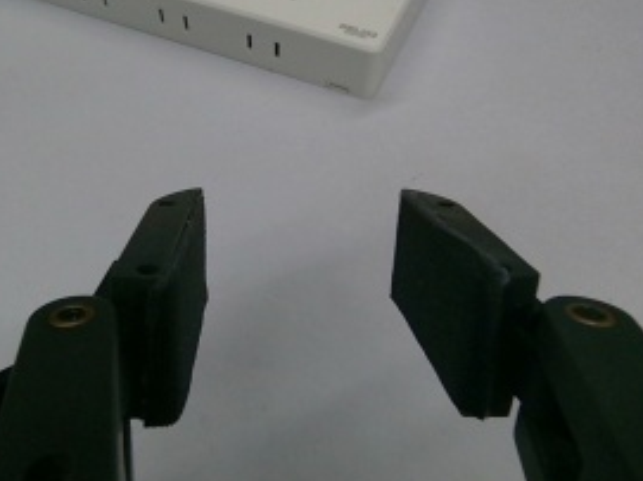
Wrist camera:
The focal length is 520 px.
Q1. What's the range from the camera to the spot at pixel (209,105)?
A1. 207 millimeters.

Q2. Who is nearer to the camera, the spot at pixel (364,458) or the spot at pixel (278,29)?
A2. Looks like the spot at pixel (364,458).

Q3. Distance, the spot at pixel (300,13) to the spot at pixel (364,458)?
A3. Roughly 163 millimeters in a straight line.

Q4. What is the distance between the camera and the spot at pixel (620,231)?
A4. Looks like 186 millimeters.

Q5. From where this photo was taken, how far away is the spot at pixel (300,202)?
A5. I'd say 185 millimeters.

Q6. i need the depth for the spot at pixel (119,88)
A6. It's about 211 millimeters away.

Q7. In three-dimensional space, how far apart are the spot at pixel (620,231) and the spot at pixel (209,105)?
A7. That's roughly 158 millimeters.

Q8. distance camera the spot at pixel (300,13)
A8. Estimated at 203 millimeters.

